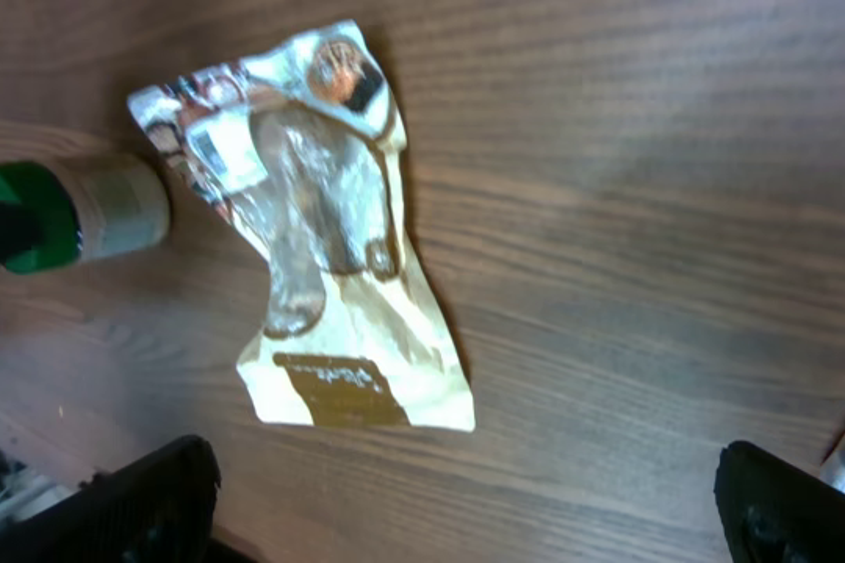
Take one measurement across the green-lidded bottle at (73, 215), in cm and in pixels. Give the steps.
Real size ≈ 6.3 cm
Edge pixels: (69, 158), (77, 260)
Size in the image = √((77 − 69)² + (260 − 158)²) = 102 px
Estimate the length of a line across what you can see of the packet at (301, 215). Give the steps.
Real size ≈ 21.8 cm
Edge pixels: (245, 58), (376, 425)
Size in the image = √((376 − 245)² + (425 − 58)²) = 390 px
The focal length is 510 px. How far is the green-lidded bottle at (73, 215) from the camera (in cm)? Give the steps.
Depth = focal length × real size / size in the image = 510 × 6.3 / 102 = 31.5 cm
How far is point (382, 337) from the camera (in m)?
0.265
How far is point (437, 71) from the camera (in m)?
0.238
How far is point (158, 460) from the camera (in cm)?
8.0
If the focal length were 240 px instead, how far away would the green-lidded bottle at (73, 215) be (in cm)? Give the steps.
Depth = focal length × real size / size in the image = 240 × 6.3 / 102 = 14.8 cm
